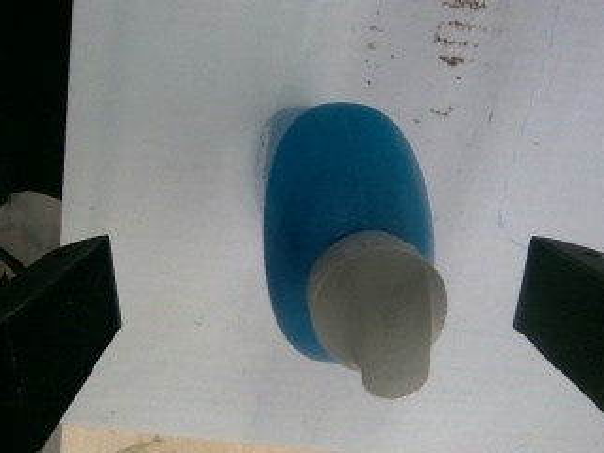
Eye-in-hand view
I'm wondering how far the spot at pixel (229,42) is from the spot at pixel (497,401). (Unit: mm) 343 millimeters
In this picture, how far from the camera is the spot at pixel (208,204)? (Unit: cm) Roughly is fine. 28 centimeters
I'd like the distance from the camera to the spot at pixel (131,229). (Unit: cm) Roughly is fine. 27 centimeters
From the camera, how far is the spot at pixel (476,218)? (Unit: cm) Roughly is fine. 30 centimeters
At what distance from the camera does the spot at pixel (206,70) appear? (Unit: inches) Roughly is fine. 10 inches
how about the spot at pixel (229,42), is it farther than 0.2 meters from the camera yes
